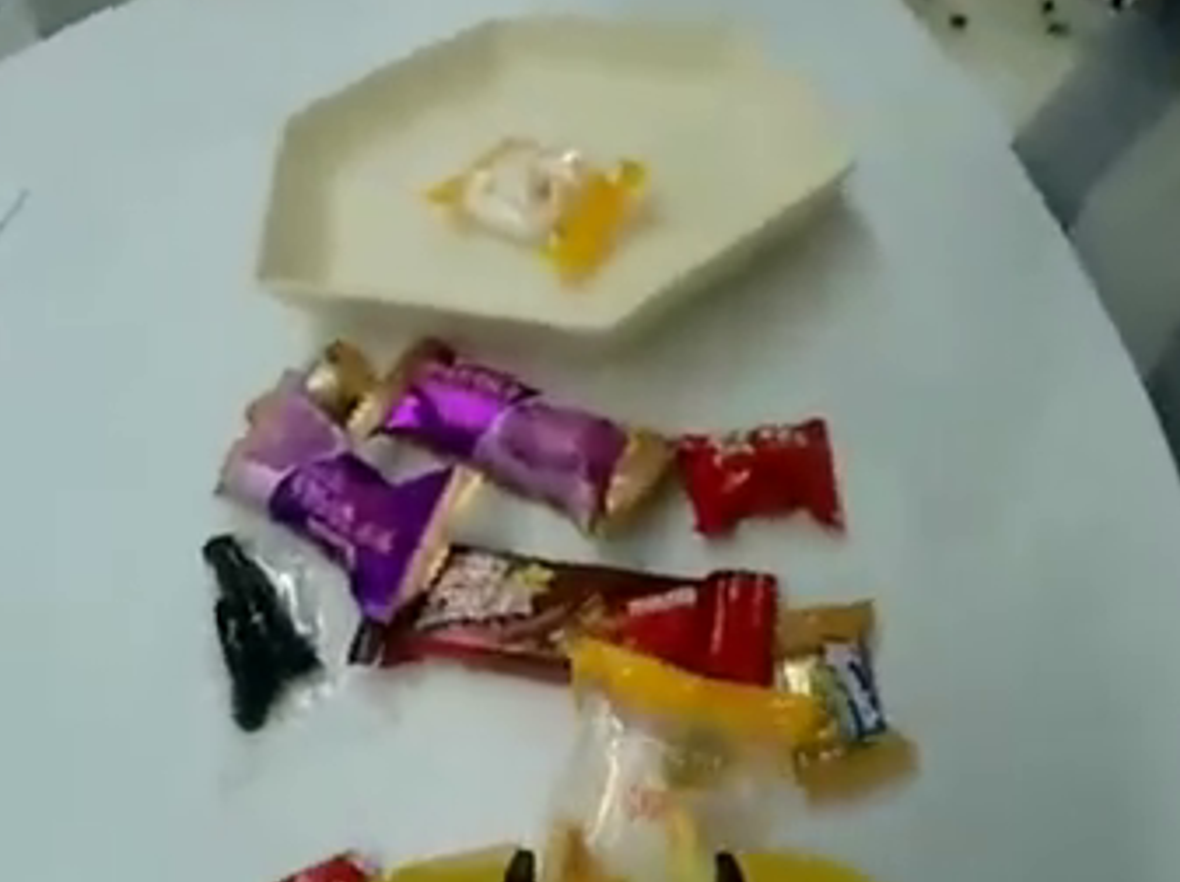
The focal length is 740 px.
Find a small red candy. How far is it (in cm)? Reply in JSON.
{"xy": [758, 474], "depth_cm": 18.2}
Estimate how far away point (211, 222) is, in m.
0.272
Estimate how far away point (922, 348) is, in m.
0.217
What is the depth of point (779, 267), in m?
0.235
